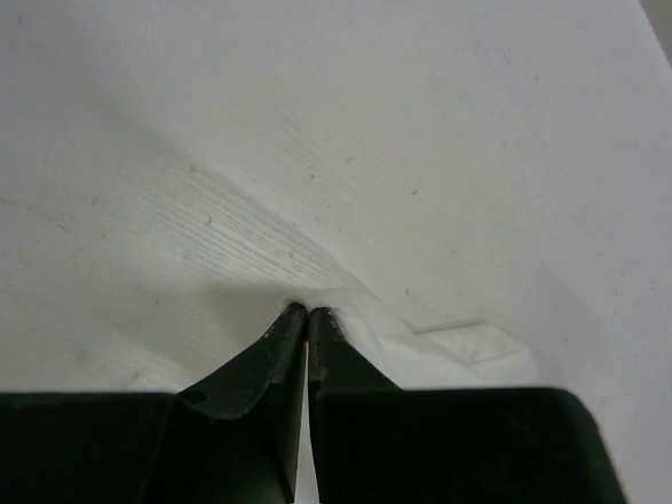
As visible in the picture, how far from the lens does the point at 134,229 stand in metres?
0.195

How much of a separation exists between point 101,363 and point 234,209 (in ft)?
0.305

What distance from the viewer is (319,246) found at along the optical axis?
252mm

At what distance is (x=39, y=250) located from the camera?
174 millimetres

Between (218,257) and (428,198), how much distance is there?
0.497 ft

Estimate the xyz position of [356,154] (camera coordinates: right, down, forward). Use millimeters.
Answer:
(12, -58, 267)

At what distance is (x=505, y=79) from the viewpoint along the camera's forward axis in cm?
35.0

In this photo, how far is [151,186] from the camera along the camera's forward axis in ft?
0.655

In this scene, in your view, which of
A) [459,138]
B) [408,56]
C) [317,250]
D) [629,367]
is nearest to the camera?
[317,250]

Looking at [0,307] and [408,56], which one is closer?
[0,307]

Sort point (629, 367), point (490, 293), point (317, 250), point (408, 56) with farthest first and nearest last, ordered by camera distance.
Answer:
point (629, 367) > point (490, 293) > point (408, 56) > point (317, 250)

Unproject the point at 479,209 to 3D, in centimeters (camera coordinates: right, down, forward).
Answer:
(10.5, -3.1, 33.3)

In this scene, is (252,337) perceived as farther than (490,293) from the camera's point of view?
No

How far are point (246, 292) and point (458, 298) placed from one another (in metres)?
0.163

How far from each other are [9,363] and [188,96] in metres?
0.137

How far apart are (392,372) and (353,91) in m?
0.174

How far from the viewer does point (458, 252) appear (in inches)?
12.58

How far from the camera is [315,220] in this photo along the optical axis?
0.250 meters

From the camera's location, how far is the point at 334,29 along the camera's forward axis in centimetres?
25.7

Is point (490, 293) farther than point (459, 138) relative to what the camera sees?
Yes

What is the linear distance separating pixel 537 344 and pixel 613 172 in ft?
0.676

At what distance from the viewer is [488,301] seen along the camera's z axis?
0.339m

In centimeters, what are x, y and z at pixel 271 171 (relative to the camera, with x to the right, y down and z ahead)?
(-3.4, -4.2, 23.4)
